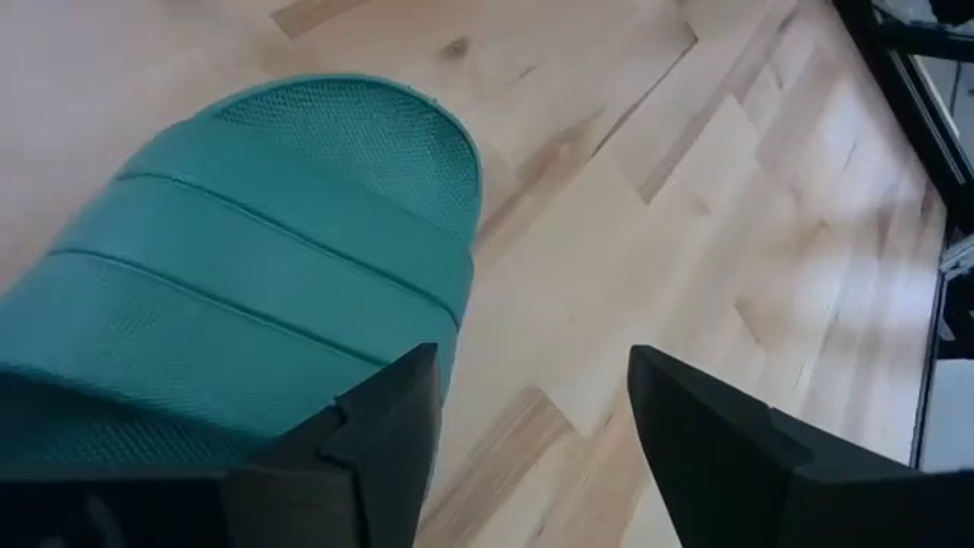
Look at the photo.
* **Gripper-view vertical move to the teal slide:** up
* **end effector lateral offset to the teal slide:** 0.06 m to the left
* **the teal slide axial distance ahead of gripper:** 0.01 m
